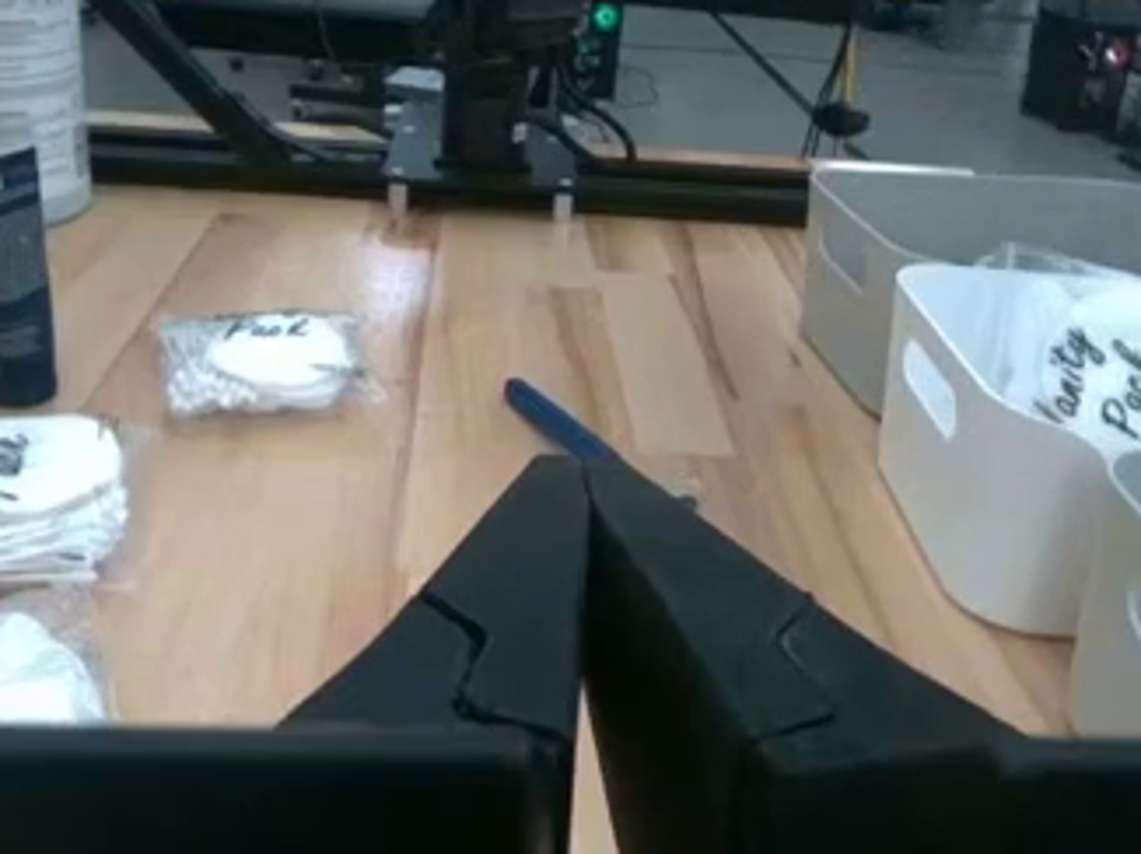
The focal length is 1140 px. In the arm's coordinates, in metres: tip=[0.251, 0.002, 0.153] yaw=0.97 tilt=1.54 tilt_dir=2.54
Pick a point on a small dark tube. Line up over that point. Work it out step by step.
Small dark tube: pixel (12, 278)
Going straight down, the gripper lands: below the picture
Error right in the picture ~ -0.192 m
Error up in the picture ~ 0.319 m
Picture right, in the arm's axes = (cos(yaw), sin(yaw)) = (cos(0.97), sin(0.97)) = (0.565, 0.825)
Picture up, in the arm's axes = (-sin(yaw), cos(yaw)) = (-0.825, 0.565)
Move = error right * picture right + error up * picture up = -0.192 * (0.565, 0.825) + 0.319 * (-0.825, 0.565) = (-0.372, 0.022) m
New position = tip + move = (0.251, 0.002) + (-0.372, 0.022) = (-0.121, 0.024) m
Distance to move = sqrt((-0.372)**2 + 0.022**2) = 0.373 m
Lined up to begin with (within 0.02 m)? 0.373 >= 0.02, so no
